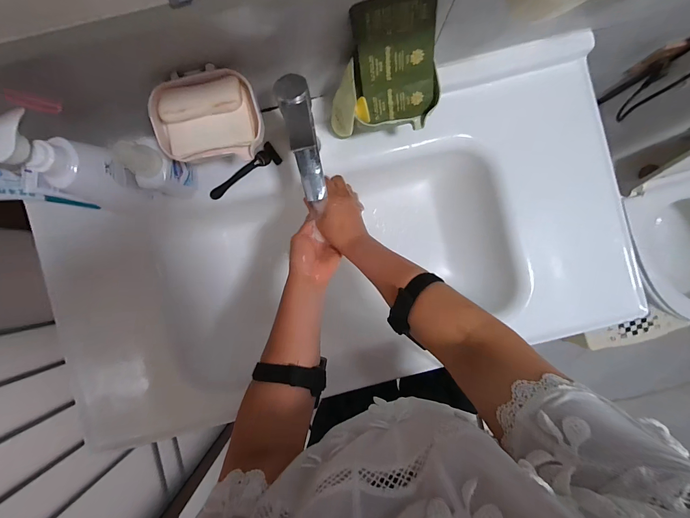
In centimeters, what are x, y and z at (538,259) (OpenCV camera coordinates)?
(45.1, 0.1, 73.1)

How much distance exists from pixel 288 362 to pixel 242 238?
0.352 m

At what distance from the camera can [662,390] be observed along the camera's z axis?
56.22 inches

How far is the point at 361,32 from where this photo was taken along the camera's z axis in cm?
37.7

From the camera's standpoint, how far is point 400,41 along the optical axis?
394 millimetres

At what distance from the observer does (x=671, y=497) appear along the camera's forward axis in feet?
0.501

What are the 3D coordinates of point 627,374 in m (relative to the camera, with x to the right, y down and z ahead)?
(1.291, 0.529, 1.436)

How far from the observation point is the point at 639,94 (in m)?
0.771

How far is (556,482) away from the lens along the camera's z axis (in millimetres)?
187

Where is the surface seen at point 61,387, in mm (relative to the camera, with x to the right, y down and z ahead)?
(-488, 221, 542)

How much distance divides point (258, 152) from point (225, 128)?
0.468 ft

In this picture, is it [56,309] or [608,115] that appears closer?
[56,309]

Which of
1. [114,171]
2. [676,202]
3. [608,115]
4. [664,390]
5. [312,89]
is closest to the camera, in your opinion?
[114,171]

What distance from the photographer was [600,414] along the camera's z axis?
0.214m

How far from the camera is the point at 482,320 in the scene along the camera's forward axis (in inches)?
12.74

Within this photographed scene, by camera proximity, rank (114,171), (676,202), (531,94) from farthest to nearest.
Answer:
(676,202) > (531,94) > (114,171)

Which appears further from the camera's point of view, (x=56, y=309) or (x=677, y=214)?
(x=677, y=214)

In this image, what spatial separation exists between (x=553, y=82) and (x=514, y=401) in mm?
604

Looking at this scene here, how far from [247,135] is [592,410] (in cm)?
43.9

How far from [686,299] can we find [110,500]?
1647 millimetres

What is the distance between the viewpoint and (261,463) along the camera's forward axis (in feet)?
1.100

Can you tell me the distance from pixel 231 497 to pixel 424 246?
0.538 meters

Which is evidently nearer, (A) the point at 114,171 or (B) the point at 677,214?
(A) the point at 114,171
